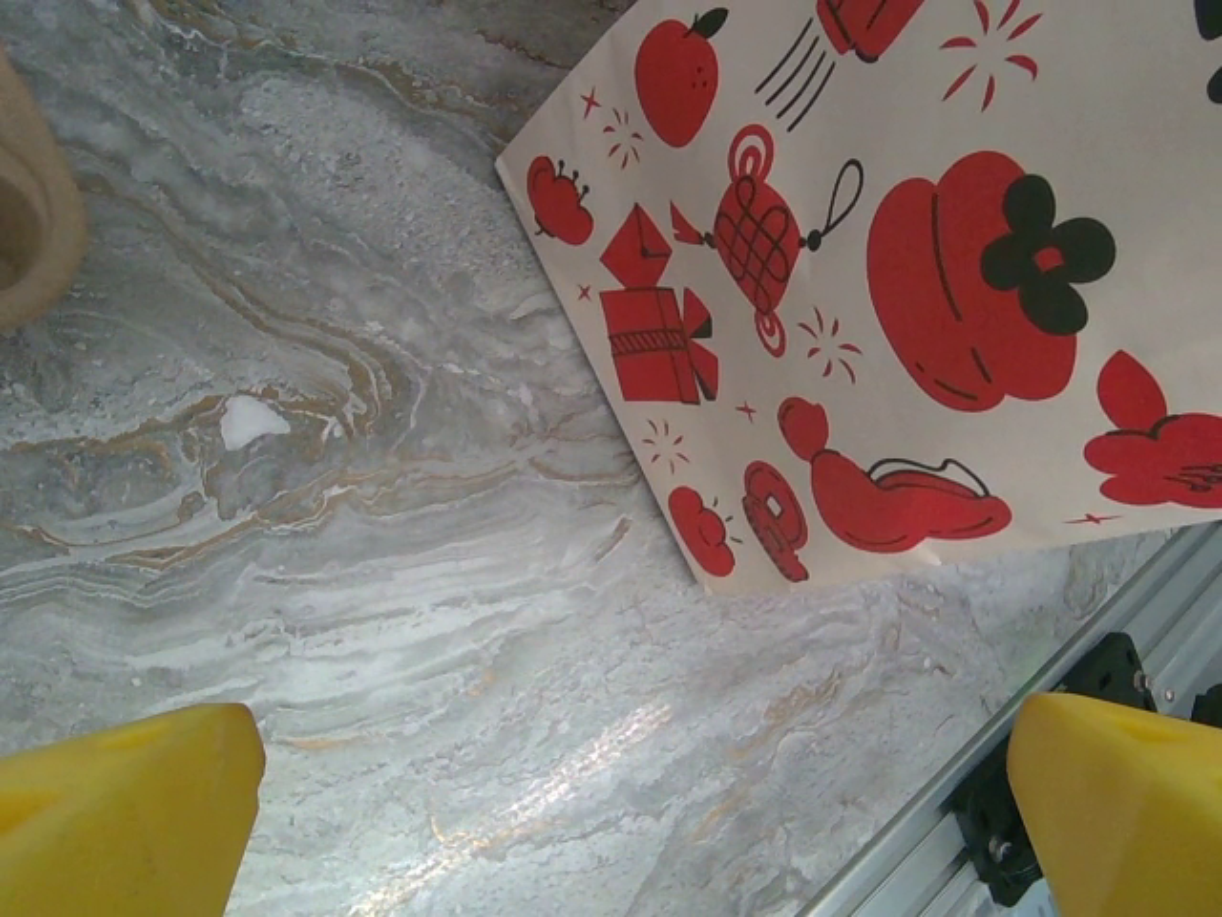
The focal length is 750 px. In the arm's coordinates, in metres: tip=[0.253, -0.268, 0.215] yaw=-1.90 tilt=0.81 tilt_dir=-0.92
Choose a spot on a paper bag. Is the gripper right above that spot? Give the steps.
Paper bag: at (881, 256)
Going straight down, the gripper lands at: (345, 659)
Offset right in the picture ≈ 0.099 m
Offset up in the picture ≈ 0.107 m
Picture right, in the arm's axes = (cos(yaw), sin(yaw)) = (cos(-1.90), sin(-1.90)) = (-0.323, -0.946)
Picture up, in the arm's axes = (-sin(yaw), cos(yaw)) = (0.946, -0.323)
Move = offset right · picture right + offset up · picture up = 0.099 · (-0.323, -0.946) + 0.107 · (0.946, -0.323) = (0.069, -0.128) m
Target = tip + move = (0.253, -0.268) + (0.069, -0.128) = (0.322, -0.396) m
Distance to move = √(0.069² + (-0.128)²) = 0.145 m
Lined up (within 0.02 m)? 0.145 ≥ 0.02, so no
